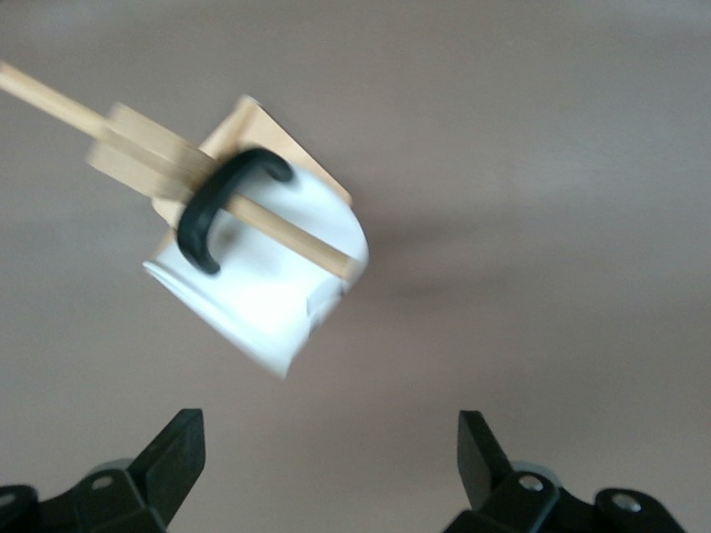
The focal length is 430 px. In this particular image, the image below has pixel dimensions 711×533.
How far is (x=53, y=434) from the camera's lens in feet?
1.617

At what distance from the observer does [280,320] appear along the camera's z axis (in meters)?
0.220

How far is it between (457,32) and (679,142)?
0.315m

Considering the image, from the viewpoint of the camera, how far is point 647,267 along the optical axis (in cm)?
55.0

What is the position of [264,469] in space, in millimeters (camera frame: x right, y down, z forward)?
(-115, 242, 523)

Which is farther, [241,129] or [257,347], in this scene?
[241,129]

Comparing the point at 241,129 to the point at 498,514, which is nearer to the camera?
the point at 498,514

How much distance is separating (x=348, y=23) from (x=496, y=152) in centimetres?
22.6

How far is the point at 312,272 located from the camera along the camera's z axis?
0.217 metres

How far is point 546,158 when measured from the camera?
0.522 meters

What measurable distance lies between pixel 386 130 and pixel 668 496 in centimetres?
62.1

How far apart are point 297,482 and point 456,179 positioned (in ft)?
1.370

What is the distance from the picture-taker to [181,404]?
505mm

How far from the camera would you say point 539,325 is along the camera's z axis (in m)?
0.542

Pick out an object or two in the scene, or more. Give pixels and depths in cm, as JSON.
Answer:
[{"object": "cup", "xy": [260, 294], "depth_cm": 21.2}]

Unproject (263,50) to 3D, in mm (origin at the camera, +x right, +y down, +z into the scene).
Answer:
(-106, -246, 477)

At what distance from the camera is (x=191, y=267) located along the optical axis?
0.208m

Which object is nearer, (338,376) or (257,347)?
(257,347)
